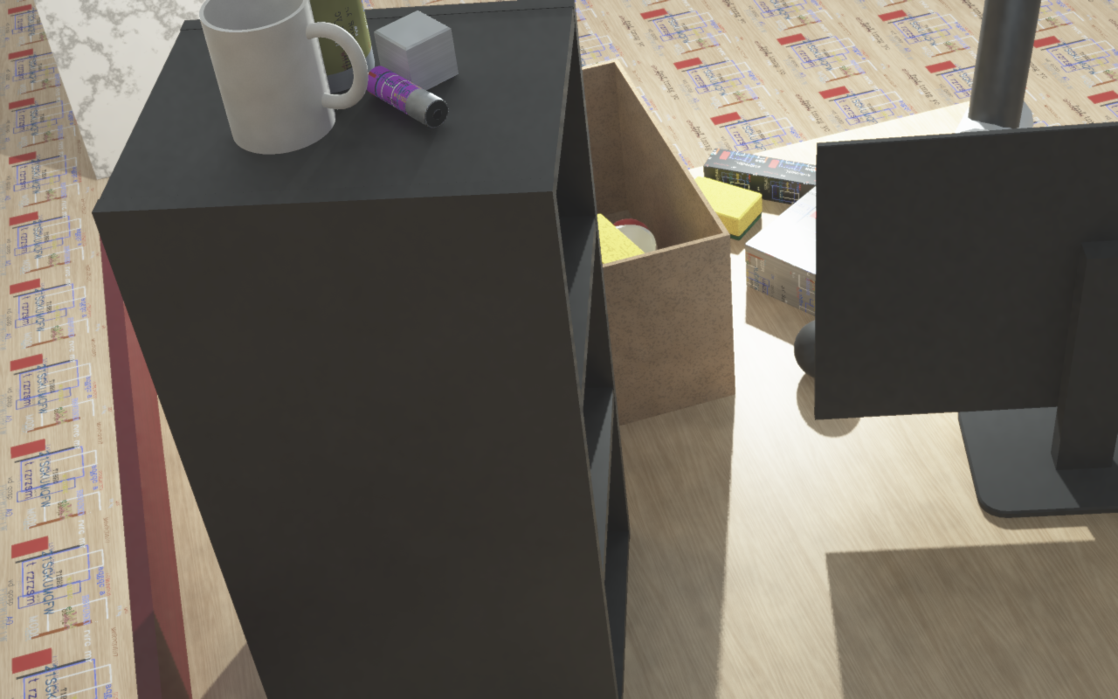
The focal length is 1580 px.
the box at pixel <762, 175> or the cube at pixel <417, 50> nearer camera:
cube
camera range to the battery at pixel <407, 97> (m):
1.09
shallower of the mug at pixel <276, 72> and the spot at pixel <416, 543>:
mug at pixel <276, 72>
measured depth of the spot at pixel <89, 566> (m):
2.62
